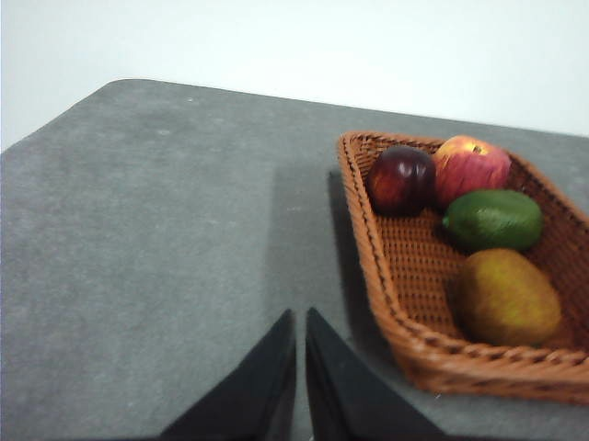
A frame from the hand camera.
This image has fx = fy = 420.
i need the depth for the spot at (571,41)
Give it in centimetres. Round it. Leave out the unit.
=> 68
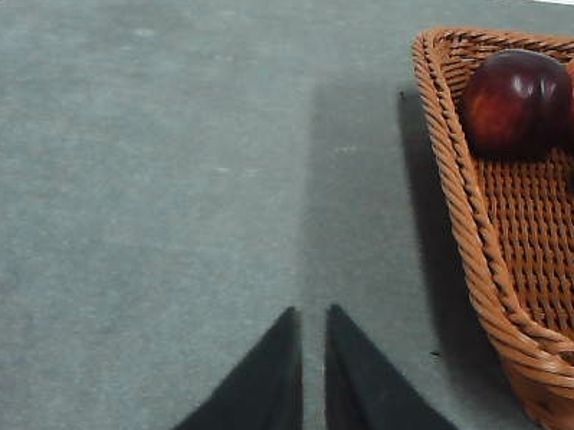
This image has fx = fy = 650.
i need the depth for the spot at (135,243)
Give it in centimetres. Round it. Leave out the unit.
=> 32
